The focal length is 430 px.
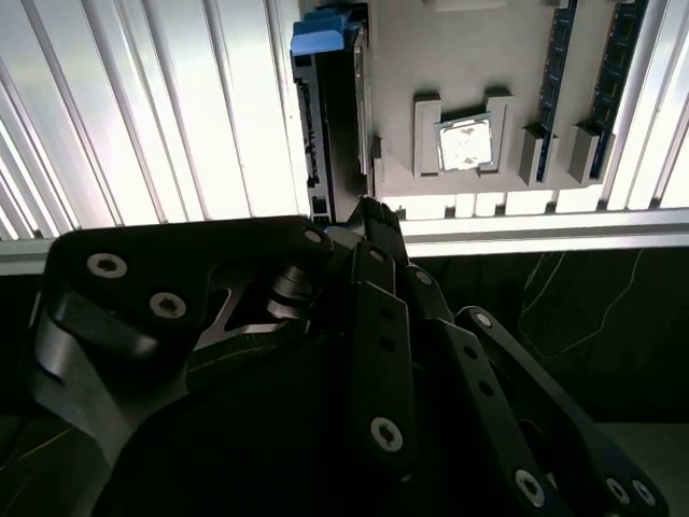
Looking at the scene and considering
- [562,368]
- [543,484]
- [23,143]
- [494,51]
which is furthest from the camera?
[562,368]

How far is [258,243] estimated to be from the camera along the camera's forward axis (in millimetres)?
100

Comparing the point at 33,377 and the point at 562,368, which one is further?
the point at 562,368

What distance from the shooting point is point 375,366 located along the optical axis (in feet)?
0.252

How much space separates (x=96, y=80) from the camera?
29.8 centimetres

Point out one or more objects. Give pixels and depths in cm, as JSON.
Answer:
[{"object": "tray", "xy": [431, 55], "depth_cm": 27.4}, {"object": "disk", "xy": [324, 120], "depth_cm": 15.4}, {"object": "chip", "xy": [465, 143], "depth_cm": 29.2}]

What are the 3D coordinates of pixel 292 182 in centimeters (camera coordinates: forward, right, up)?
(33.6, -4.0, 5.8)

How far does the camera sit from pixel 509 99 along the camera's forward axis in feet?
0.911

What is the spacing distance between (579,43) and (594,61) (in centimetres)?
1.6

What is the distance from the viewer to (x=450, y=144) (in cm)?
29.3

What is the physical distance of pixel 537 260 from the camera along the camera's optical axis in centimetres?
132.8

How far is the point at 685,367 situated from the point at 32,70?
2.041 metres

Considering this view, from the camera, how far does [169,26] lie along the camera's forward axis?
0.277 metres

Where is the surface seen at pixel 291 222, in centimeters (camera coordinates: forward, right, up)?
(11.4, -1.4, 0.9)

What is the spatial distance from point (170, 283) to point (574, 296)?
155.7 cm

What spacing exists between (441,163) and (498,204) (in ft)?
0.233

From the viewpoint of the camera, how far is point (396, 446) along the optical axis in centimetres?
6.4

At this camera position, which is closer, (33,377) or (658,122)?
(33,377)
